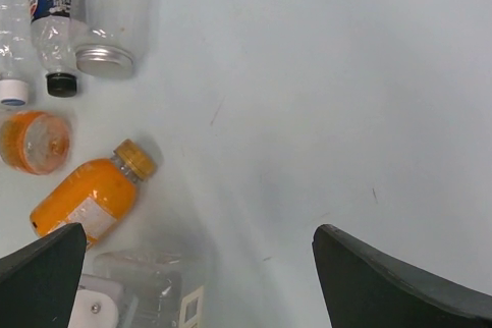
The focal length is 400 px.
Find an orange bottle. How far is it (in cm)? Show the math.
Position in the image: (98, 194)
Endpoints: (71, 174), (118, 220)
Apparent size = sqrt((118 - 71)^2 + (220 - 174)^2) = 66 px
Real size ≈ 5.9 cm
Distance from the camera = focal length * real size / apparent size = 400 * 5.9 / 66 = 35.8 cm
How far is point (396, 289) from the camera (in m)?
0.086
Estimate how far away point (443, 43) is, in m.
0.309
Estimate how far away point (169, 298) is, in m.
0.326
